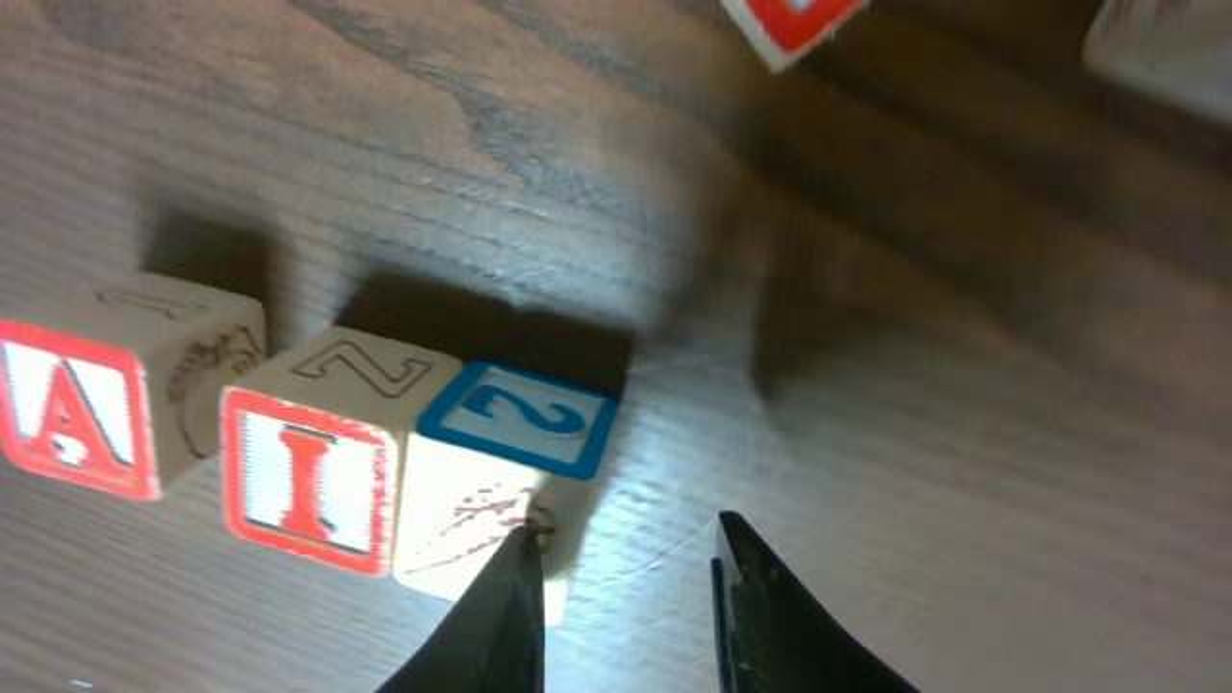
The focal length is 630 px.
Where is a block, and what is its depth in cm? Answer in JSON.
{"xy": [126, 353], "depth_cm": 9.8}
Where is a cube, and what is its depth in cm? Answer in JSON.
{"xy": [507, 443], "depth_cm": 9.7}
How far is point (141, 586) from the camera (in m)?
0.160
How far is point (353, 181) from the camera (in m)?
0.113
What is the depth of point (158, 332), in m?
0.105
